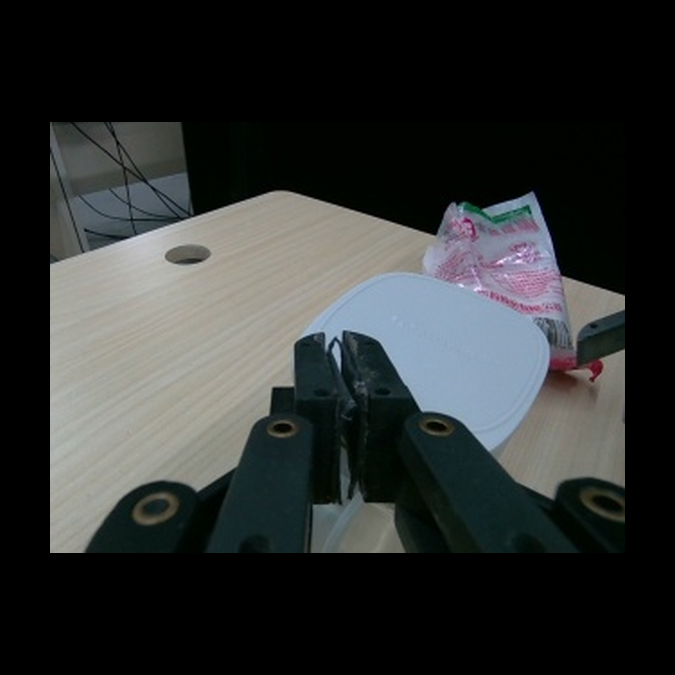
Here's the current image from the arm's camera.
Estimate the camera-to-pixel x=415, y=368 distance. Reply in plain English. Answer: Pixel x=415, y=368 appears at a camera distance of 14 cm.
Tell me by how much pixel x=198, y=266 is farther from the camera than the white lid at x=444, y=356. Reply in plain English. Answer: The depth of pixel x=198, y=266 exceeds that of the white lid at x=444, y=356 by 26 cm.
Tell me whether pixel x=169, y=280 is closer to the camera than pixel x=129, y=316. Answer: no
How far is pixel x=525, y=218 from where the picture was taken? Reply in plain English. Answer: Pixel x=525, y=218 is at a depth of 38 cm.
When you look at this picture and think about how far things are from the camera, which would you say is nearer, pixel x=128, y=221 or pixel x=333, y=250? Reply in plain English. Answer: Weighing pixel x=128, y=221 against pixel x=333, y=250 for camera distance, the nearer is pixel x=333, y=250.
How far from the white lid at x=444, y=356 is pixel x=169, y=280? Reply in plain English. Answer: In the real scene, pixel x=169, y=280 and the white lid at x=444, y=356 are separated by 32 cm, point to point.
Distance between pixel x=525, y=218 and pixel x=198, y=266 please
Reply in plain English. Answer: The real-world distance between pixel x=525, y=218 and pixel x=198, y=266 is approximately 33 cm.
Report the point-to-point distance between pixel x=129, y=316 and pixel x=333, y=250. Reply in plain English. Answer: distance from pixel x=129, y=316 to pixel x=333, y=250 is roughly 25 cm
